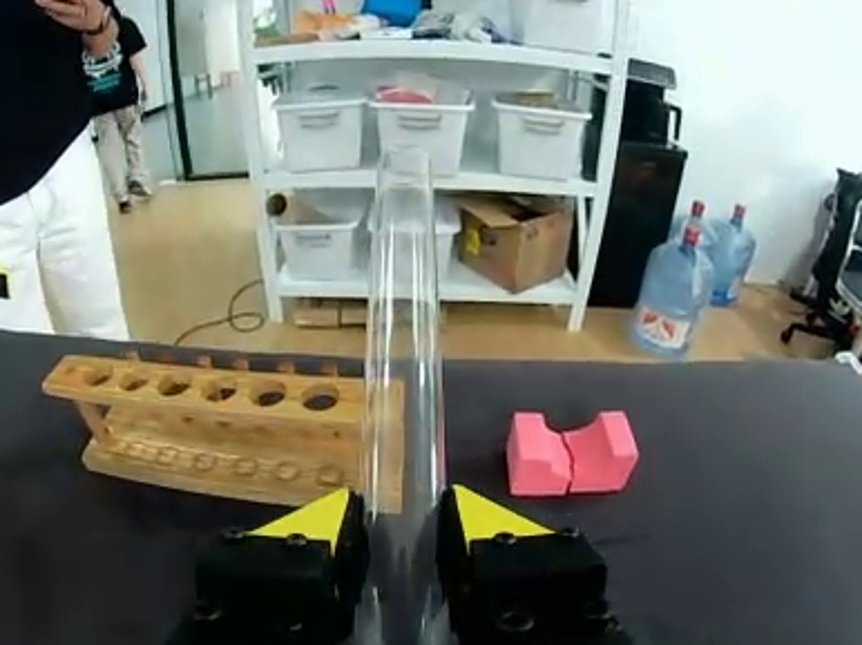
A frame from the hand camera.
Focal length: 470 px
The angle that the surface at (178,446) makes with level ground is 4 deg.
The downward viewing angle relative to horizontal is 35 deg.
